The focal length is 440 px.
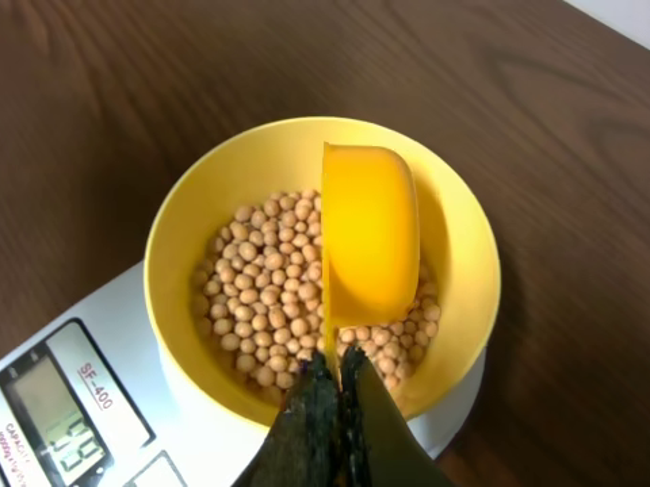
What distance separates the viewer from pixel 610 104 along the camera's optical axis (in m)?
0.305

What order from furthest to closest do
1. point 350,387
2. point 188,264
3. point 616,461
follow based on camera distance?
point 616,461
point 188,264
point 350,387

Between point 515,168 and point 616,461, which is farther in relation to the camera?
point 515,168

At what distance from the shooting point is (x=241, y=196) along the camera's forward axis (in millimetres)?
178

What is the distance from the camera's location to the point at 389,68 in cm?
31.2

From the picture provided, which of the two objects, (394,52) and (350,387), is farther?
(394,52)

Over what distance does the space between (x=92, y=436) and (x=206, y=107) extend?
201 millimetres

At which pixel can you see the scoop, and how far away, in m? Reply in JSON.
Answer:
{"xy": [369, 237], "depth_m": 0.120}

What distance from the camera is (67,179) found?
0.256 meters

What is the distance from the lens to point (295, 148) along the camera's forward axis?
0.174 metres

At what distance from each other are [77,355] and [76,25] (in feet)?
0.845

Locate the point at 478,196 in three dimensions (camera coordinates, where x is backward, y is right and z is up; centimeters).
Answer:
(-26.3, 9.2, 2.8)

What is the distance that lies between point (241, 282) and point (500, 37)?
290 mm

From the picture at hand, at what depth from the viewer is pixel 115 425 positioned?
17.7cm

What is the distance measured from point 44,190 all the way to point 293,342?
0.188 metres

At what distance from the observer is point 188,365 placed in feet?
0.440

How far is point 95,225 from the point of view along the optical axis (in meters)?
0.243

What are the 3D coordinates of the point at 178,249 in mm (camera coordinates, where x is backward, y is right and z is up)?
(-160, -53, -2)
